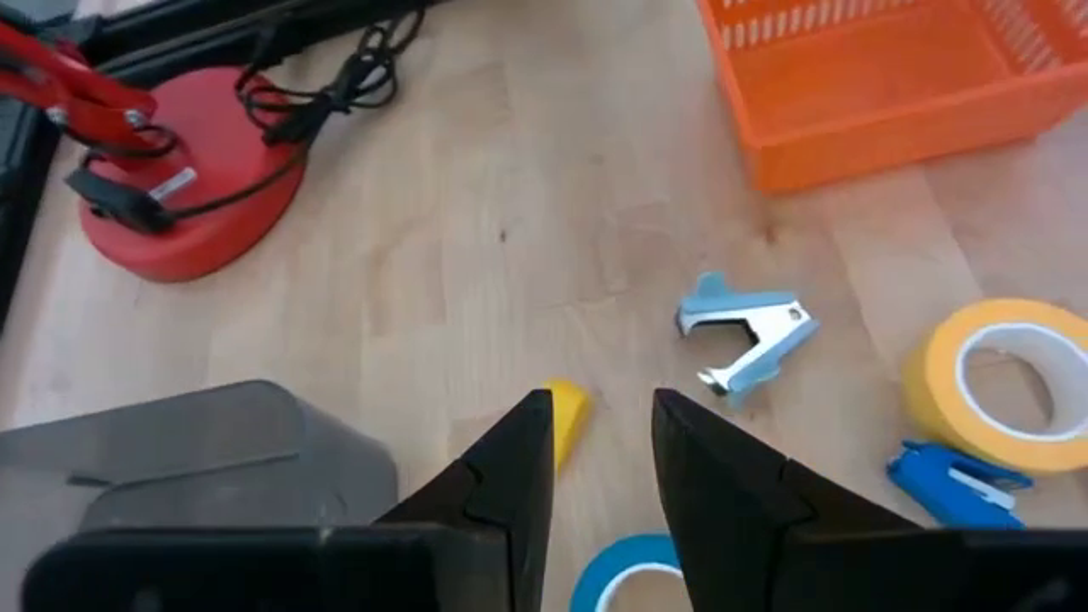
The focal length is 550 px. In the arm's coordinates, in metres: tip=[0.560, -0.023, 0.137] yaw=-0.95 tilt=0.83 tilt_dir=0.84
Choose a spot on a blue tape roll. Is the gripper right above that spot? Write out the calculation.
Blue tape roll: at (628, 583)
Where the gripper would land: (647, 495)
Offset right in the picture ≈ -0.010 m
Offset up in the picture ≈ -0.032 m
Picture right, in the arm's axes = (cos(yaw), sin(yaw)) = (cos(-0.95), sin(-0.95)) = (0.582, -0.813)
Picture up, in the arm's axes = (-sin(yaw), cos(yaw)) = (0.813, 0.582)
Move = offset right * picture right + offset up * picture up = -0.010 * (0.582, -0.813) + (-0.032) * (0.813, 0.582) = (-0.032, -0.010) m
Goal = tip + move = (0.560, -0.023) + (-0.032, -0.010) = (0.528, -0.033) m
Length of the move = sqrt((-0.032)^2 + (-0.010)^2) = 0.034 m
Lined up (within 0.02 m)? 0.034 >= 0.02, so no
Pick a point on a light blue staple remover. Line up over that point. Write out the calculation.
Light blue staple remover: at (747, 334)
Where the gripper would land: (647, 495)
Offset right in the picture ≈ 0.048 m
Offset up in the picture ≈ 0.065 m
Picture right, in the arm's axes = (cos(yaw), sin(yaw)) = (cos(-0.95), sin(-0.95)) = (0.582, -0.813)
Picture up, in the arm's axes = (-sin(yaw), cos(yaw)) = (0.813, 0.582)
Move = offset right * picture right + offset up * picture up = 0.048 * (0.582, -0.813) + 0.065 * (0.813, 0.582) = (0.081, -0.001) m
Goal = tip + move = (0.560, -0.023) + (0.081, -0.001) = (0.641, -0.024) m
Length of the move = sqrt(0.081^2 + (-0.001)^2) = 0.081 m
Already lined up (within 0.02 m)? 0.081 >= 0.02, so no
